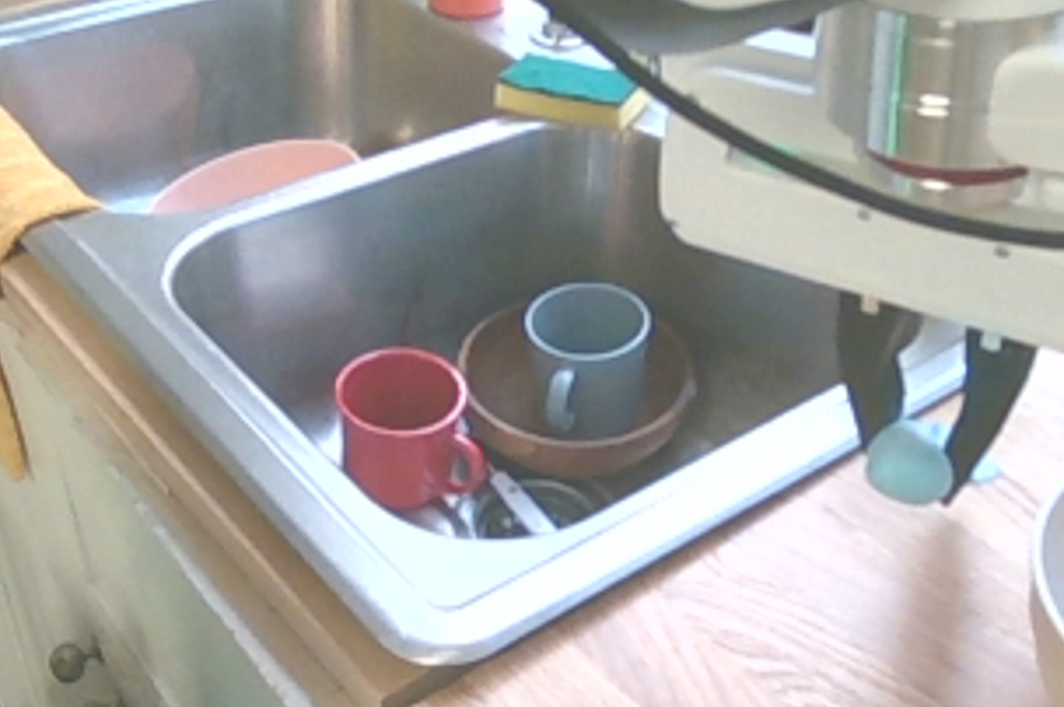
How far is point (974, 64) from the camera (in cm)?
35.5
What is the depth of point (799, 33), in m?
0.43
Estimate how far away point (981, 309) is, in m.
0.43
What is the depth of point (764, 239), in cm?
47.0
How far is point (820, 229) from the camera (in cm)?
45.2
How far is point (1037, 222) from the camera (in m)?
0.41
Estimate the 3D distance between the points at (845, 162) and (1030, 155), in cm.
7.4
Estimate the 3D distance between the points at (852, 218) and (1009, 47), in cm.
10.0
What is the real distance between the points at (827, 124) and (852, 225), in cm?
3.7
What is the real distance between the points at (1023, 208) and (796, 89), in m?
0.08
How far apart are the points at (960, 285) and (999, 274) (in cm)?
1.4
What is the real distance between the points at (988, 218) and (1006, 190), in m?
0.01
